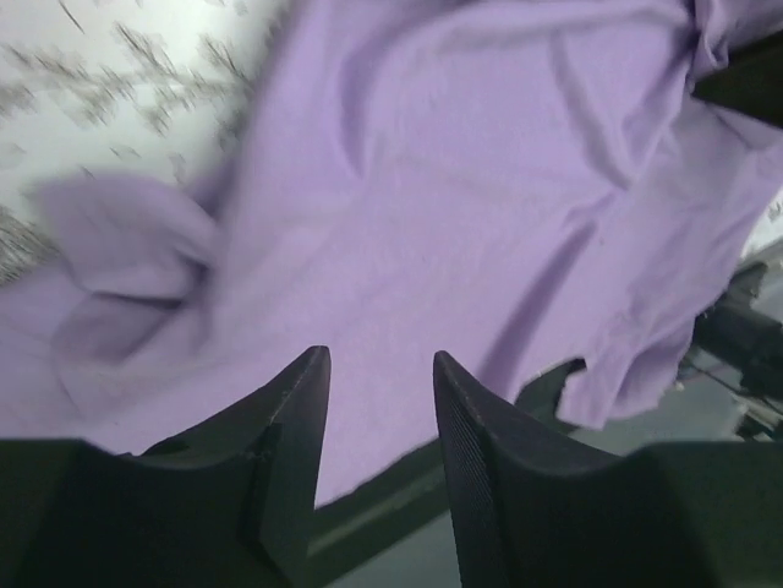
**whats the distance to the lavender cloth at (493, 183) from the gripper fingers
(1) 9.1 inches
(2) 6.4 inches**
(2)

